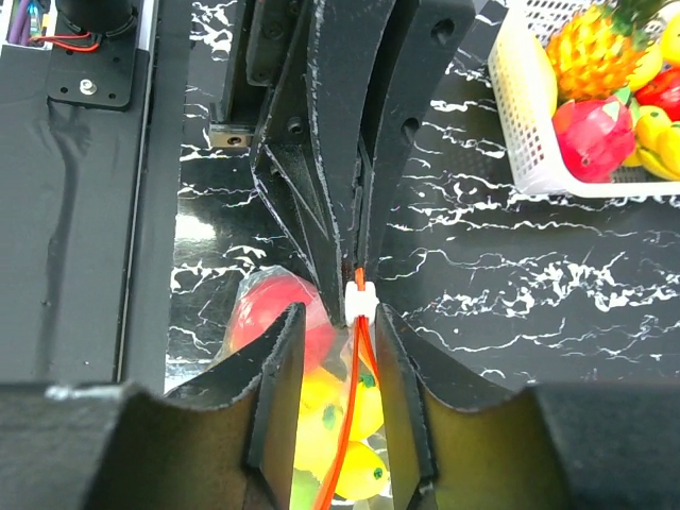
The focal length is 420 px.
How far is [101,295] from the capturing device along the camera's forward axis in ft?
1.186

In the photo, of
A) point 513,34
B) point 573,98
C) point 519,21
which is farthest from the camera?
point 573,98

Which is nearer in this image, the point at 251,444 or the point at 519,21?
the point at 251,444

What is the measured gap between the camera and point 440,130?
0.498 m

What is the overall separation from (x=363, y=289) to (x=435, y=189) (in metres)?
0.345

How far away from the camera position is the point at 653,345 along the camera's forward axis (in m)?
0.518

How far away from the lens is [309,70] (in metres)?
0.120

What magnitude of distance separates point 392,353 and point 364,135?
3.01 inches

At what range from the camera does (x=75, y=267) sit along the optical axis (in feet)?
1.179

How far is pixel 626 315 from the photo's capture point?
0.516m

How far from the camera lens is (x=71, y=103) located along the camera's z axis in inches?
15.09

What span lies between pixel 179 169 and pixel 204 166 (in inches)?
0.95

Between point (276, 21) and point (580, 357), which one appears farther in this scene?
point (580, 357)

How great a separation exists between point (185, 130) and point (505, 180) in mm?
370

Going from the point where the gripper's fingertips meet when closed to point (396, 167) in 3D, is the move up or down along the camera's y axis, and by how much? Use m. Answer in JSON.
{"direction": "up", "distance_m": 0.052}

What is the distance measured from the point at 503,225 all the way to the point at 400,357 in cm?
43.4

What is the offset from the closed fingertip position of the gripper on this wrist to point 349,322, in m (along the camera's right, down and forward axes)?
(0.004, 0.005, 0.012)

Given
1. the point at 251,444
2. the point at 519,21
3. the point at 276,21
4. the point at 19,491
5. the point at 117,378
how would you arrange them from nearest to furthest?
1. the point at 19,491
2. the point at 251,444
3. the point at 276,21
4. the point at 117,378
5. the point at 519,21

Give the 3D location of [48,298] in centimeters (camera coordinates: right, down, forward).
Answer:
(-25.1, 3.3, 34.9)

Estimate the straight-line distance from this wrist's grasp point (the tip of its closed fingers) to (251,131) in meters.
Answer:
0.088

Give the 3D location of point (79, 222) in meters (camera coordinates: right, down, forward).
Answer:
(-0.236, -0.033, 0.368)

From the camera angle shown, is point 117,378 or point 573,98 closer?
point 117,378

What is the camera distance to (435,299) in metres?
0.449

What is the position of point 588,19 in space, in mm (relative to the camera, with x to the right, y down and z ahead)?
(276, -271, 465)

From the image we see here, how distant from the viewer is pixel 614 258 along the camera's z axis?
530 millimetres

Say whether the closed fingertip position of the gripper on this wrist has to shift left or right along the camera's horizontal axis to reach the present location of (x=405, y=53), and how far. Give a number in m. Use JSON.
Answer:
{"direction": "right", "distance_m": 0.020}

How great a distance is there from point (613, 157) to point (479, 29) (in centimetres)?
25.1
